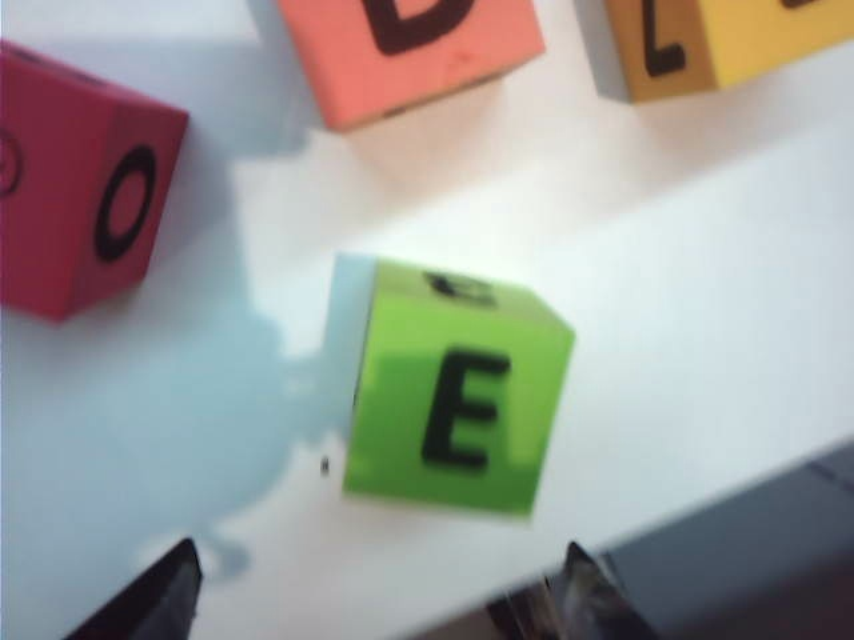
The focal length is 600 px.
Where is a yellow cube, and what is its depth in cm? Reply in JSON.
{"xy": [681, 46], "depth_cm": 14.2}
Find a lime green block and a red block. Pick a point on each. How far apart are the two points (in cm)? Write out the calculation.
Lime green block: at (467, 356), depth ≈ 14.4 cm
Red block: at (90, 147), depth ≈ 12.6 cm
Gap across the image ≈ 9.1 cm
Depth gap = 14.4 - 12.6 = 1.8 cm
Distance = √(gap across the image² + depth gap²) = √(9.1² + 1.8²) = 9.3 cm
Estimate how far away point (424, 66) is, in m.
0.126
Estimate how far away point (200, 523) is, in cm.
20.4
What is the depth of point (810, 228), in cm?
19.6
